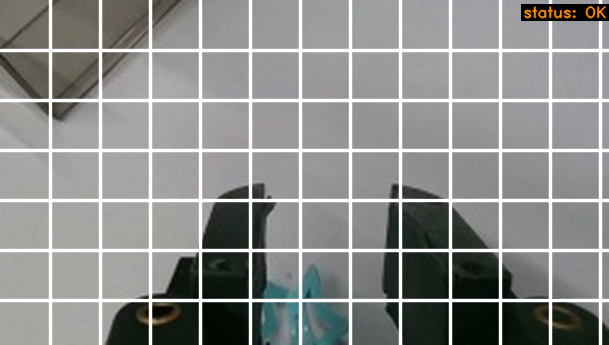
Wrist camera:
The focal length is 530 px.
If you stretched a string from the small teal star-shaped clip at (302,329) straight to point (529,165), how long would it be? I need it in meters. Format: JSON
{"answer_m": 0.075}
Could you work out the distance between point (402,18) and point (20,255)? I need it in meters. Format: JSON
{"answer_m": 0.139}
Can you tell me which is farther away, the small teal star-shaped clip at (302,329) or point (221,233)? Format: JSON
{"answer": "small teal star-shaped clip at (302,329)"}
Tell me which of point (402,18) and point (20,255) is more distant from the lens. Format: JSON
{"answer": "point (402,18)"}
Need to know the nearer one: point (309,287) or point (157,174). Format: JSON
{"answer": "point (309,287)"}
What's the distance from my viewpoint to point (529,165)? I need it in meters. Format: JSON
{"answer_m": 0.145}
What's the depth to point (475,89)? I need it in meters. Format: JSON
{"answer_m": 0.160}
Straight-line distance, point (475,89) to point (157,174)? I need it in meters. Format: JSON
{"answer_m": 0.097}
